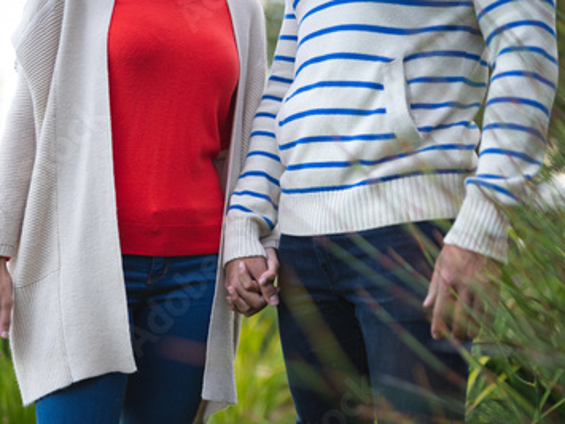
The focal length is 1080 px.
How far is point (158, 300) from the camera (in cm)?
204.9
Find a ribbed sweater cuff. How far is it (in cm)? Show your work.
Position in the image: (479, 225)
Opposite edges: (468, 187), (502, 262)
Apparent span = sqrt((502 - 468)^2 + (262 - 187)^2) = 82 px
Physical span: about 12.9 cm
Depth = focal length * physical span / apparent span = 1080 * 12.9 / 82 = 169.9 cm
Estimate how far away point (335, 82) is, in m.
1.907
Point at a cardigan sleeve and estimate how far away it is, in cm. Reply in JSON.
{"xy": [10, 179], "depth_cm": 200.7}
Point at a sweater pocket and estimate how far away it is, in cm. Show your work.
Position in the image: (400, 104)
Opposite edges: (392, 61), (409, 144)
Apparent span = sqrt((409 - 392)^2 + (144 - 61)^2) = 85 px
Physical span: about 14.3 cm
Depth = focal length * physical span / apparent span = 1080 * 14.3 / 85 = 181.7 cm
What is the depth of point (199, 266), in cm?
207.4
